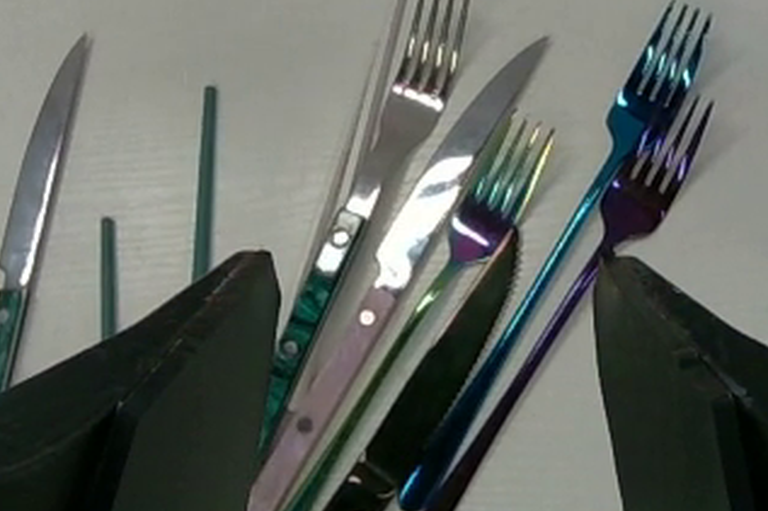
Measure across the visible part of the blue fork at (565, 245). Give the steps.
Physical size ≈ 21.5 cm
Opposite edges: (414, 510), (699, 12)
Apparent size = sqrt((699 - 414)^2 + (510 - 12)^2) = 574 px
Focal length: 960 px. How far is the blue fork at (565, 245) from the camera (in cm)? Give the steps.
Depth = focal length * physical size / apparent size = 960 * 21.5 / 574 = 36.0 cm
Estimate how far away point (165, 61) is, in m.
0.430
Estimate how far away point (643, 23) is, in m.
0.379
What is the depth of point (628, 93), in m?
0.368
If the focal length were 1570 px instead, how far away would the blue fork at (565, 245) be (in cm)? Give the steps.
Depth = focal length * physical size / apparent size = 1570 * 21.5 / 574 = 58.8 cm
